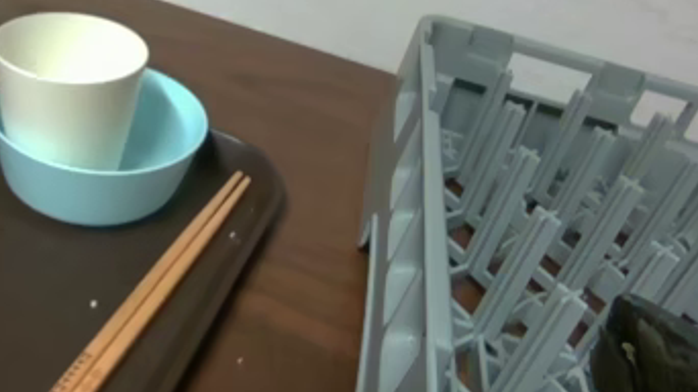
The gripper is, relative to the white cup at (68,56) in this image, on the right.
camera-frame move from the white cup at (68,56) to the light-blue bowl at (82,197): 1.3 cm right, 7.2 cm down and 1.9 cm back
